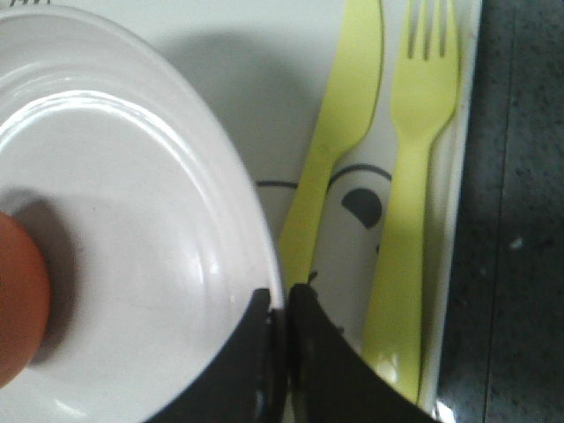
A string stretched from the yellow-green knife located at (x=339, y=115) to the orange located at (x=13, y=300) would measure 0.142 m.
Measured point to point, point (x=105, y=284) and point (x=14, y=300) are 0.029 m apart.
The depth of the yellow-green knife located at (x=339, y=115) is 0.187 m.
